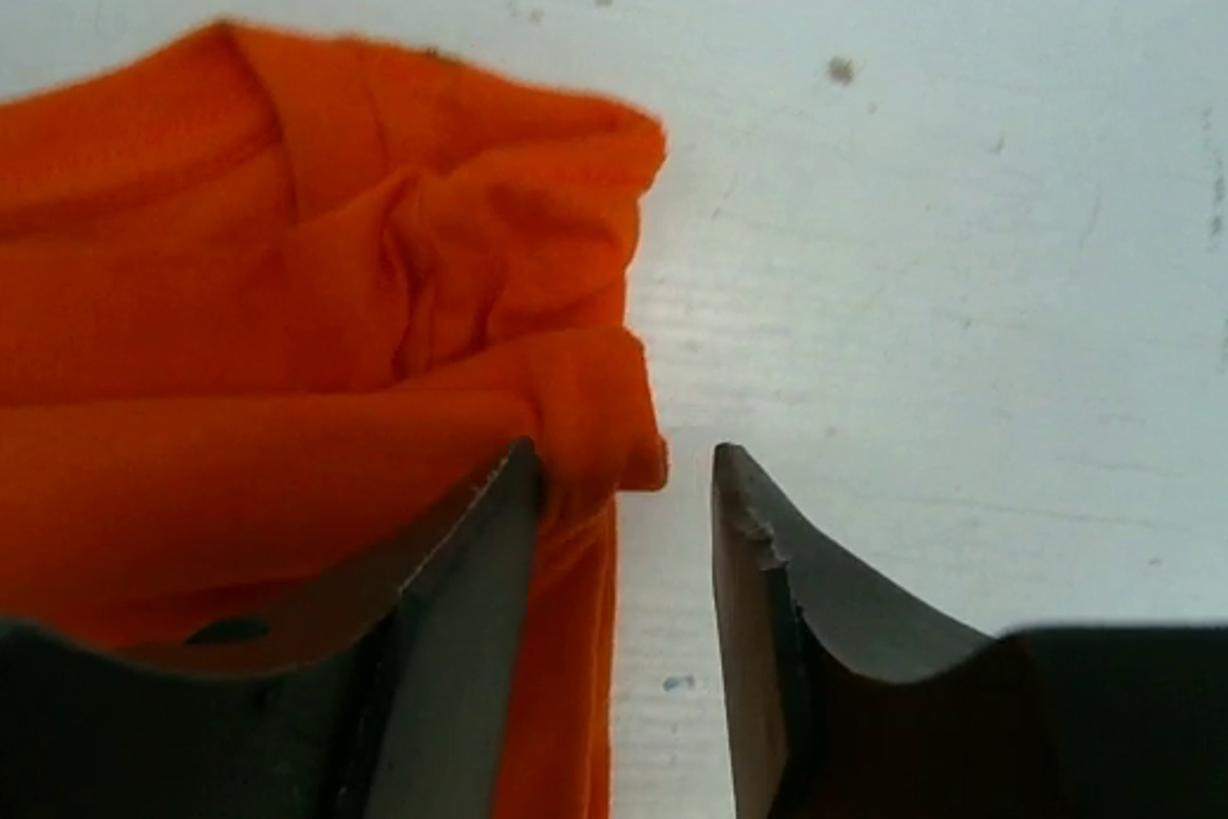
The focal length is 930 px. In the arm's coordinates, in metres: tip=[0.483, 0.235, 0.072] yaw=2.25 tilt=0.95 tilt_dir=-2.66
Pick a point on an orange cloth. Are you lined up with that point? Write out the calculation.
Orange cloth: pixel (242, 285)
Where the gripper would land if it went straight down: (604, 461)
Offset right in the picture ≈ -0.062 m
Offset up in the picture ≈ 0.031 m
Picture right, in the arm's axes = (cos(yaw), sin(yaw)) = (cos(2.25), sin(2.25)) = (-0.628, 0.778)
Picture up, in the arm's axes = (-sin(yaw), cos(yaw)) = (-0.778, -0.628)
Move = offset right * picture right + offset up * picture up = -0.062 * (-0.628, 0.778) + 0.031 * (-0.778, -0.628) = (0.015, -0.068) m
Goal = tip + move = (0.483, 0.235) + (0.015, -0.068) = (0.498, 0.167) m
Distance to move = sqrt(0.015^2 + (-0.068)^2) = 0.070 m
Lined up (within 0.02 m)? 0.070 >= 0.02, so no
